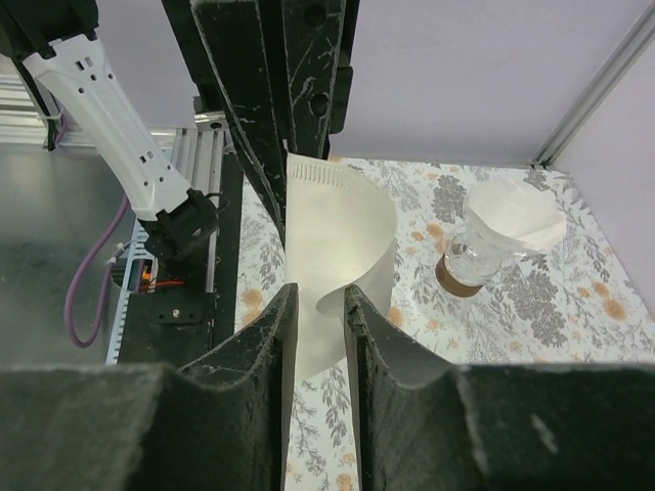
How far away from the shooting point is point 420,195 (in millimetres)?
771

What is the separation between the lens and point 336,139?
850mm

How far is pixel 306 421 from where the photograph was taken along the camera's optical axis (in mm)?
508

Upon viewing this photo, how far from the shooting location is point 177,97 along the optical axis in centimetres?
72.9

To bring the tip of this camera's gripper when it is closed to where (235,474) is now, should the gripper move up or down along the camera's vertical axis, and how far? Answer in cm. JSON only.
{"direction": "down", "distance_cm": 1.8}

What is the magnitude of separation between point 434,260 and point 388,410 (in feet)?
2.124

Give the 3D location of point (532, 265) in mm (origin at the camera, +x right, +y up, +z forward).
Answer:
(370, -33, 713)

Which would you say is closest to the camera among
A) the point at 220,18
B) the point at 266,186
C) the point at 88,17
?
the point at 220,18

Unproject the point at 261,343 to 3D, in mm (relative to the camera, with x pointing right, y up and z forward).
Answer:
(-15, -22, 91)

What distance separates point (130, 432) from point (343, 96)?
7.44 inches

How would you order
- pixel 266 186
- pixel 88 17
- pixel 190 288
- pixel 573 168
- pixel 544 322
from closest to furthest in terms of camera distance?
pixel 266 186
pixel 88 17
pixel 190 288
pixel 544 322
pixel 573 168

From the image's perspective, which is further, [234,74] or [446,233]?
[446,233]

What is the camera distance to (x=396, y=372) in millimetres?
72

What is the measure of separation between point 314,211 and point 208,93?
0.285ft

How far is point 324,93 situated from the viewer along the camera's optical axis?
15.6cm

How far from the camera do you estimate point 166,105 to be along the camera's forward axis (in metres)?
0.741

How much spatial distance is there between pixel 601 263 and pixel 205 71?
81.0 centimetres

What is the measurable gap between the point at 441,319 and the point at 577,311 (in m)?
0.249

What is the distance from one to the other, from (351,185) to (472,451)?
12.7 cm

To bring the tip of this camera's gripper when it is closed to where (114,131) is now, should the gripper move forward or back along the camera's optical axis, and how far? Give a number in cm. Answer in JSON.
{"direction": "forward", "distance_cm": 26.6}

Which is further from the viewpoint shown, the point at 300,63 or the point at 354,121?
the point at 354,121

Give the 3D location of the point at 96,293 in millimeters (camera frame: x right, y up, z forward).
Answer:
(-323, -65, 561)

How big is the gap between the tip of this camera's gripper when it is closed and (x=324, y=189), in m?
0.041

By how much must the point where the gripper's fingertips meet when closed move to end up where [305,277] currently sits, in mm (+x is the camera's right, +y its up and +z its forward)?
(-6, 5, 12)

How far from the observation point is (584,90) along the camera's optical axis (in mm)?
791

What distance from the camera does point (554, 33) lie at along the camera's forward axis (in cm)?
68.9

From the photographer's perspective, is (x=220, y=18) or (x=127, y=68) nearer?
(x=220, y=18)
